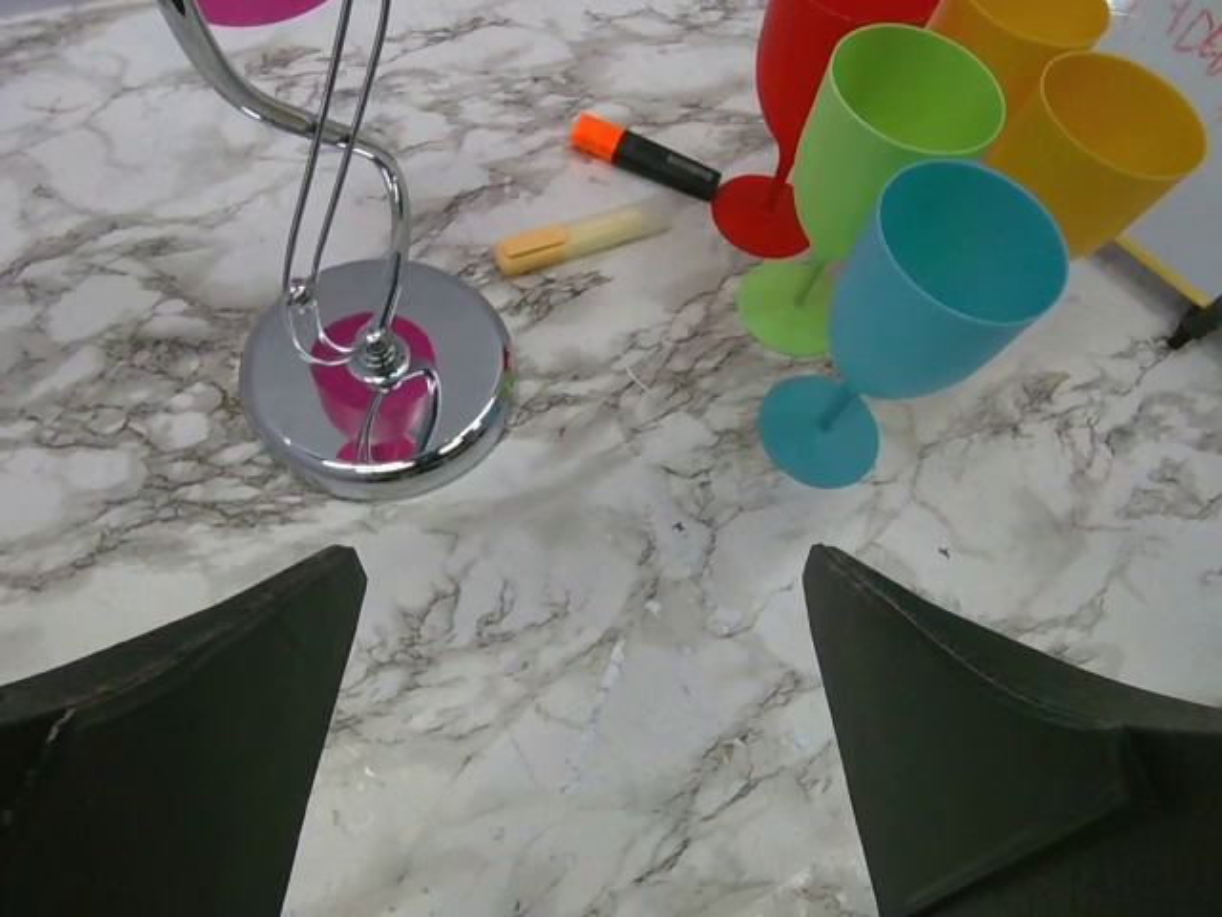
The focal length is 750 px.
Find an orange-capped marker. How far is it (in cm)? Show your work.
Location: (600, 138)
Endpoints: (575, 128), (716, 186)
Apparent size = √((716 − 575)² + (186 − 128)²) = 152 px
True size ≈ 10.4 cm
Depth = focal length × true size ÷ apparent size = 750 × 10.4 ÷ 152 = 51.3 cm
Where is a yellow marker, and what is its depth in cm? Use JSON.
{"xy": [531, 249], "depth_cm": 45.5}
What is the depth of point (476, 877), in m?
0.324
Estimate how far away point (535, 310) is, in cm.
45.6
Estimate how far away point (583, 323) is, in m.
0.456
